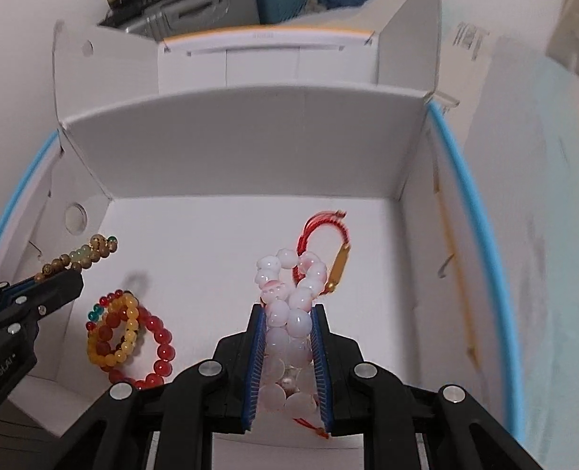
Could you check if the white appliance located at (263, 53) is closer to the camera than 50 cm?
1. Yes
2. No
1
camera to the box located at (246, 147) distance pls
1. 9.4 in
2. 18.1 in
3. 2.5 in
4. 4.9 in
1
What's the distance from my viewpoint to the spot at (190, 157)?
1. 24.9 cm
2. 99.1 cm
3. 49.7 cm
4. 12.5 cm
1
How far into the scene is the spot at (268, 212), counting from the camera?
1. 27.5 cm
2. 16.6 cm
1
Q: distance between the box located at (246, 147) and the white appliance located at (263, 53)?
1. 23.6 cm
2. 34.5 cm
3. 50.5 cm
1
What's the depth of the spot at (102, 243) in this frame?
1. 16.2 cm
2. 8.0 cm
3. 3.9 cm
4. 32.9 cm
1
